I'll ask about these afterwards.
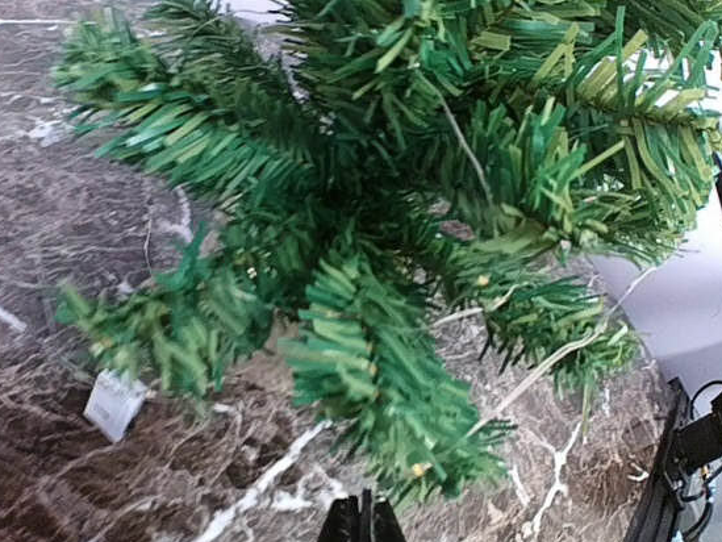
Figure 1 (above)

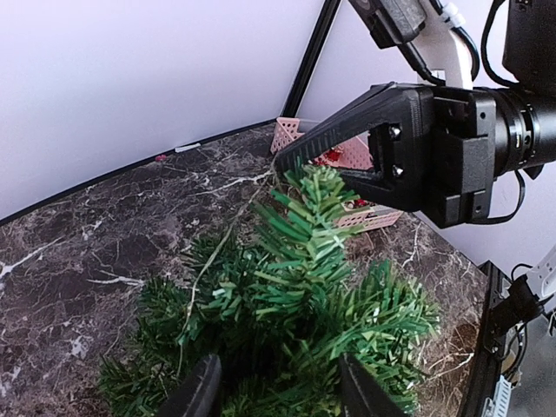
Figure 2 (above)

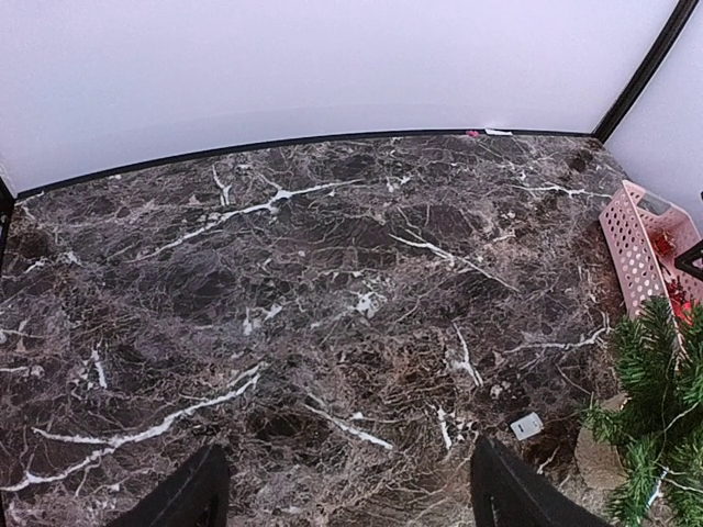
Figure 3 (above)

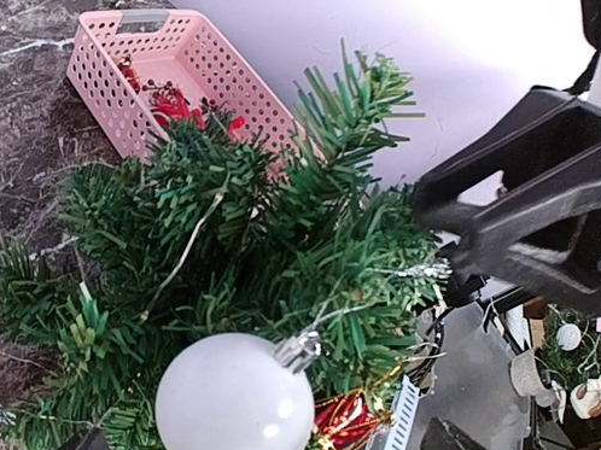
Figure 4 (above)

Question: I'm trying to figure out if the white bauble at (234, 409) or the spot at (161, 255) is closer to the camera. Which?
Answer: the white bauble at (234, 409)

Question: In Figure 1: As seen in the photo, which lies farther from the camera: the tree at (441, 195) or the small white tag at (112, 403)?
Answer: the small white tag

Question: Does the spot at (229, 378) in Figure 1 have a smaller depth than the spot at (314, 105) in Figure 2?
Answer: yes

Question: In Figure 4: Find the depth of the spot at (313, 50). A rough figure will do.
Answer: 69 cm

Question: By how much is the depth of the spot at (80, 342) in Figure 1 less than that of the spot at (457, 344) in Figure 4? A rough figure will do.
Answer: 51 cm

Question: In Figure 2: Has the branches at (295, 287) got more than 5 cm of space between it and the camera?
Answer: yes

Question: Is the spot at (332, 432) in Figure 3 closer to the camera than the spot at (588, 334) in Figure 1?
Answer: no

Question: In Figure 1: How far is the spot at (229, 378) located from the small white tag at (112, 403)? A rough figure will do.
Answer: 7 cm

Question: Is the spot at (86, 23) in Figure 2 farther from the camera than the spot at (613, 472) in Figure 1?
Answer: no

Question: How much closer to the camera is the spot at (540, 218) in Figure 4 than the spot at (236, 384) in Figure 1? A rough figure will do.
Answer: 11 cm

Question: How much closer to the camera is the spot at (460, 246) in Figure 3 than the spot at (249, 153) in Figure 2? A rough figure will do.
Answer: 22 cm

